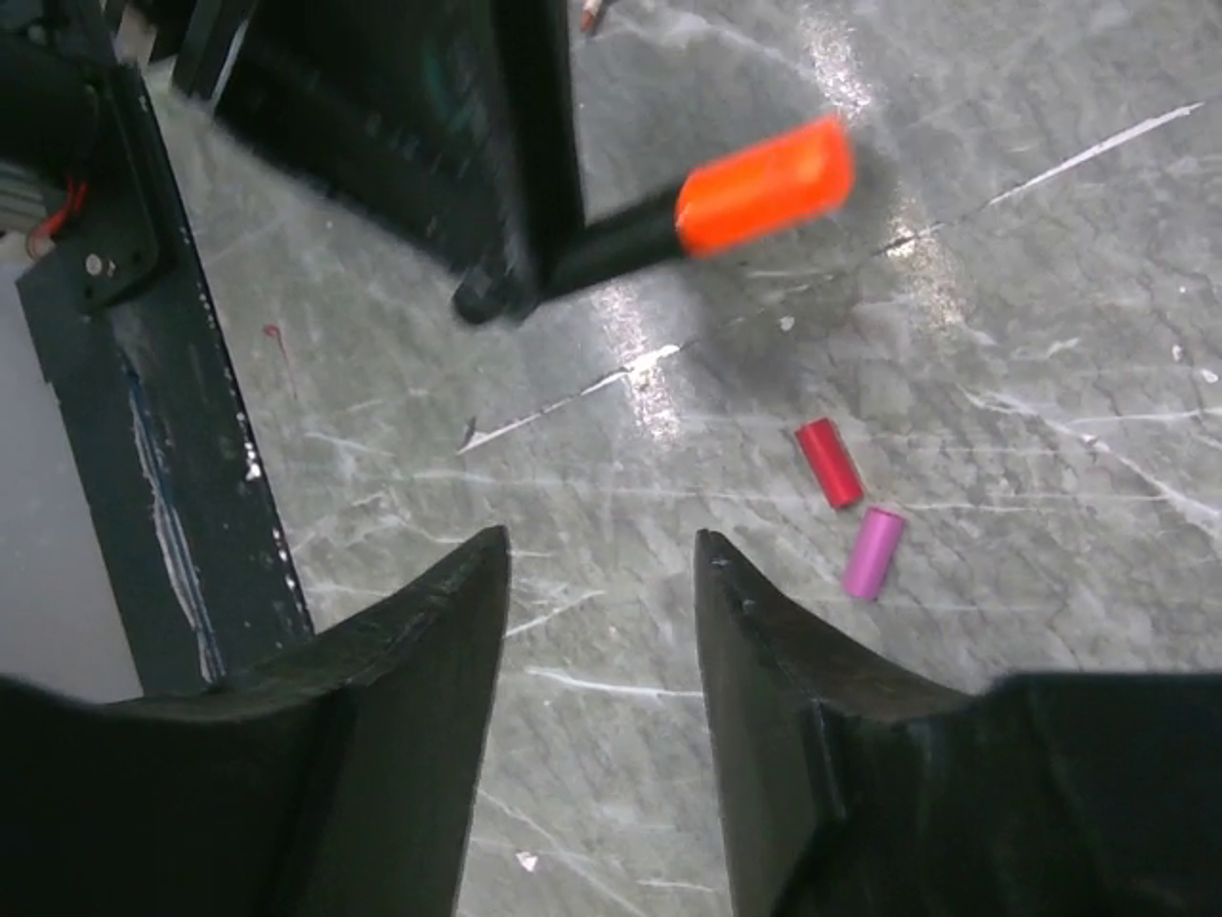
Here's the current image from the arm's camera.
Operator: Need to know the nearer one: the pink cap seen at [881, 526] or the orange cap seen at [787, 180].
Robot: the orange cap
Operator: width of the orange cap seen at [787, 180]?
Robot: approximately 0.019 m
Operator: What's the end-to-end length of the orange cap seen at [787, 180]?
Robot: approximately 0.038 m
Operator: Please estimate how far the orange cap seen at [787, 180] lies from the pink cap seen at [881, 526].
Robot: approximately 0.142 m
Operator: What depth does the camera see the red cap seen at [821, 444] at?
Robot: approximately 0.261 m
